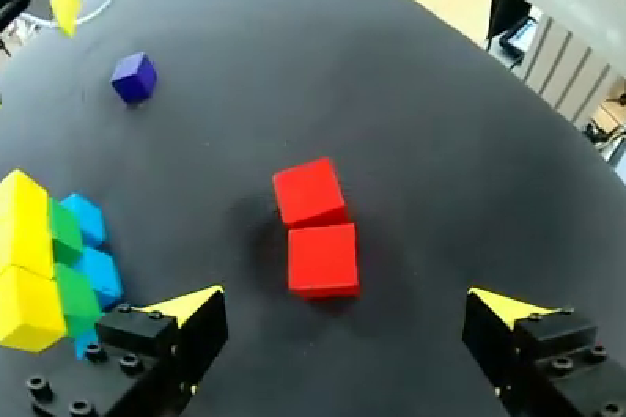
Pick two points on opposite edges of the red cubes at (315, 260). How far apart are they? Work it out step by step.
Physical size ≈ 3.1 cm
Edge pixels: (288, 262), (356, 258)
Size in pixels = √((356 - 288)² + (262 - 258)²) = 68 px
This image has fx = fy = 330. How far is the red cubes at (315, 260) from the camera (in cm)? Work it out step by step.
Distance = focal length · physical size / size in pixels = 330 · 3.1 / 68 = 15.0 cm
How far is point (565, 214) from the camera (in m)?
0.181
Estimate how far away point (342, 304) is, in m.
0.166
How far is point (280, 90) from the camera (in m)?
0.246
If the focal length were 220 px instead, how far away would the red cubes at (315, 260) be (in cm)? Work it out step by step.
Distance = focal length · physical size / size in pixels = 220 · 3.1 / 68 = 10.0 cm
